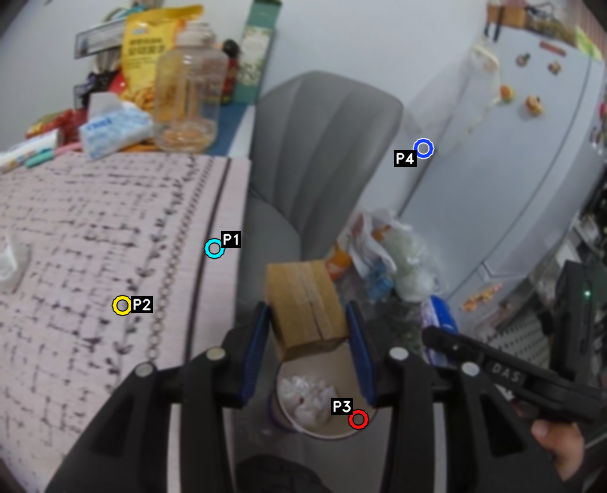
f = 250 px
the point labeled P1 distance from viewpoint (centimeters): 24.4
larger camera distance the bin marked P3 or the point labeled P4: point labeled P4
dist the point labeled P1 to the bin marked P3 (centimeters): 50.4
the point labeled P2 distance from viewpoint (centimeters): 16.7
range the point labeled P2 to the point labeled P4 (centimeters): 108.7
